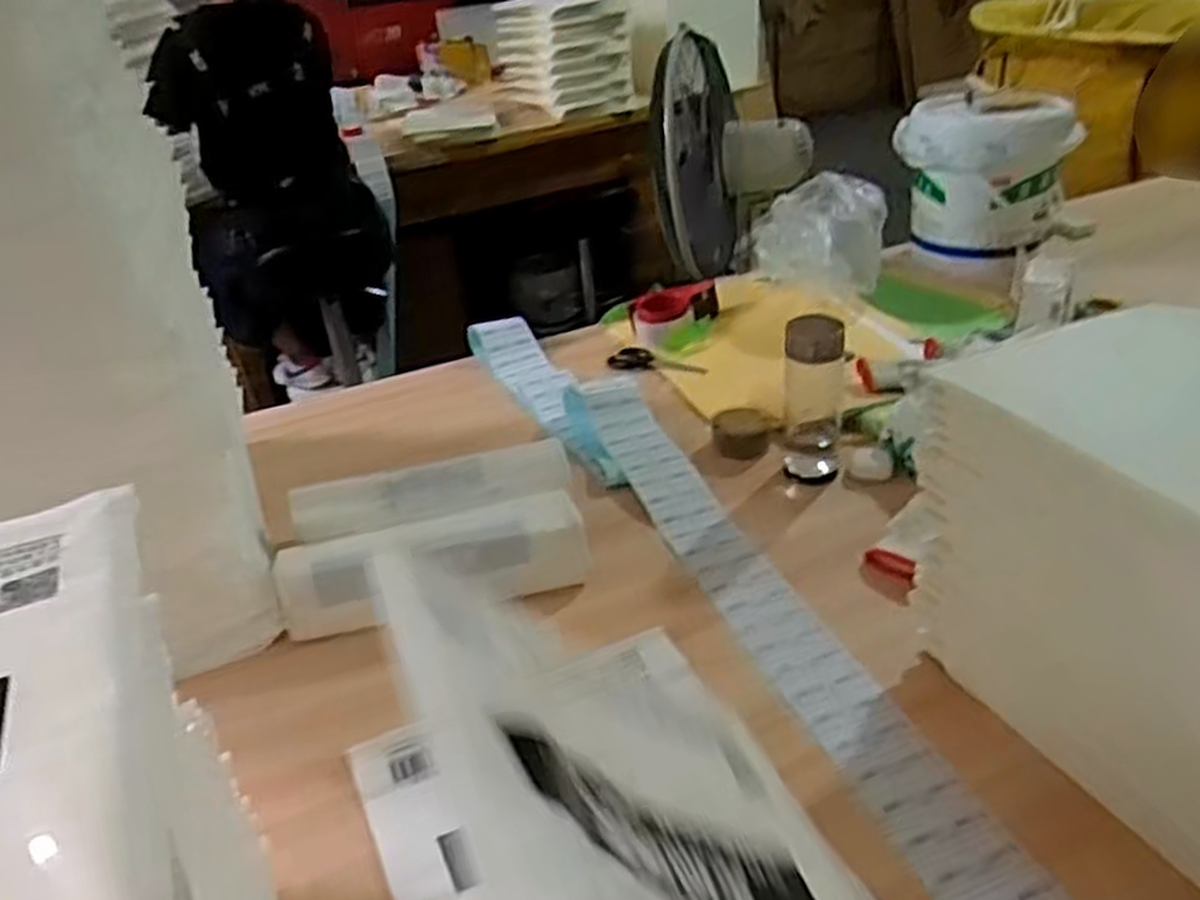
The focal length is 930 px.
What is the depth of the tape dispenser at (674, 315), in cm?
141.4
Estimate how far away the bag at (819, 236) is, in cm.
143.8
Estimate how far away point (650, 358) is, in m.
1.343
